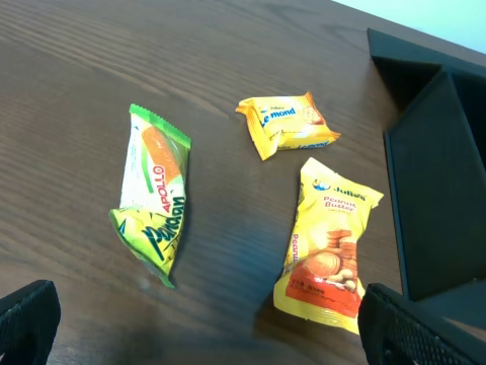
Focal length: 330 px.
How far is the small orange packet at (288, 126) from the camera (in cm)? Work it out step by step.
Real size ≈ 4.9 cm
Edge pixels: (281, 97), (294, 148)
Apparent size = sqrt((294 - 281)^2 + (148 - 97)^2) = 53 px
Depth = focal length * real size / apparent size = 330 * 4.9 / 53 = 30.5 cm
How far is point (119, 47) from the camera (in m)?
0.337
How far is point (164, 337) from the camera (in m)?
0.188
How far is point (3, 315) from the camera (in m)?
0.071
